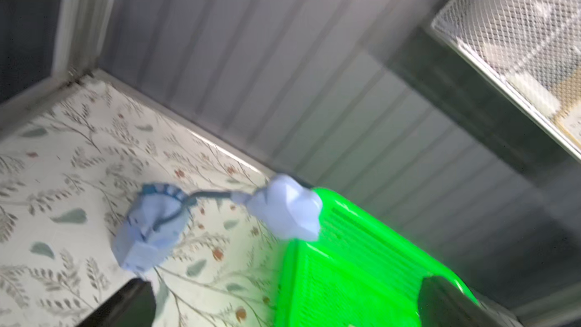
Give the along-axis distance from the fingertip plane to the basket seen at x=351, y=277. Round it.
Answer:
approximately 10in
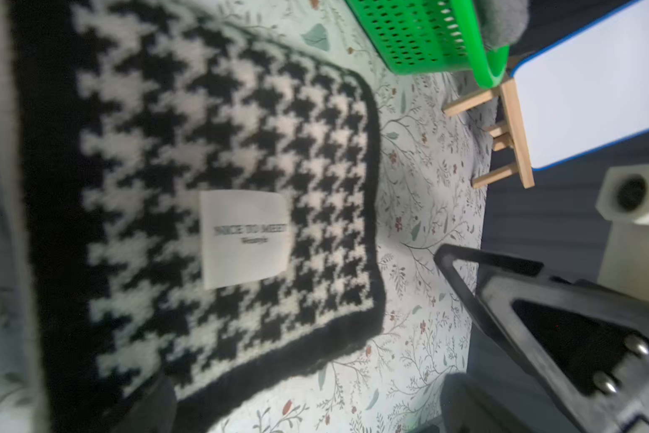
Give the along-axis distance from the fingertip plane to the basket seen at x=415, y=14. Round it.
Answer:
approximately 8in
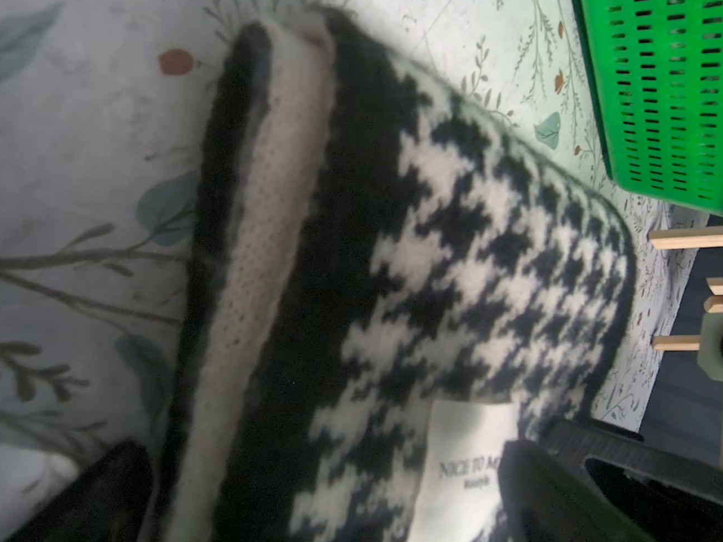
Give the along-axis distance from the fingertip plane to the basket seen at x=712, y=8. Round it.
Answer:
approximately 5in
